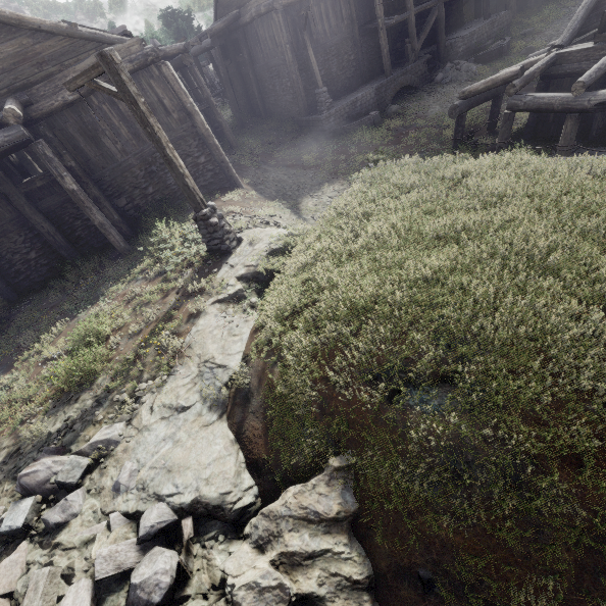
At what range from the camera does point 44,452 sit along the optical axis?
542 cm

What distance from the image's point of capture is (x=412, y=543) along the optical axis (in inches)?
136

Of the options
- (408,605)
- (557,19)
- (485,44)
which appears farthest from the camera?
(557,19)

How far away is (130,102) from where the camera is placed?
7.06 metres

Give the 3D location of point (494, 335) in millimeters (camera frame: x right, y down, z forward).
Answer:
(2343, 390, 3942)

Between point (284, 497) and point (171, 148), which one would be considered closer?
point (284, 497)

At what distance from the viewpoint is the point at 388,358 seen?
437 centimetres

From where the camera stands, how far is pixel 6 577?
14.0ft

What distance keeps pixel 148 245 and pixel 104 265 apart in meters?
2.20

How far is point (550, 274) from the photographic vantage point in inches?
164

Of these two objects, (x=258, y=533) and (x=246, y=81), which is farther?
(x=246, y=81)

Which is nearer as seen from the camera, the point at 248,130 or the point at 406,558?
the point at 406,558

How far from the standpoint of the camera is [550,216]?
464 centimetres

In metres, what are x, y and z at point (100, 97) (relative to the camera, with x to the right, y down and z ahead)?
(-7.05, -7.18, 11.50)

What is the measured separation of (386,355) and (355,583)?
260cm

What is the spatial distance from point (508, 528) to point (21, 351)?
1148cm

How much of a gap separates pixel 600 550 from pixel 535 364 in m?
1.68

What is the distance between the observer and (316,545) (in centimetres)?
383

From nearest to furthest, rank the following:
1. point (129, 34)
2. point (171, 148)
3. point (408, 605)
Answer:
point (408, 605) < point (171, 148) < point (129, 34)

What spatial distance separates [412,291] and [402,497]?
106 inches

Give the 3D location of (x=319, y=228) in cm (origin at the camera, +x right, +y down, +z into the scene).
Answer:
(40, -176, 762)

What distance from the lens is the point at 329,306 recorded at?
529 centimetres

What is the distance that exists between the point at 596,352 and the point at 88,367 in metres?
8.18
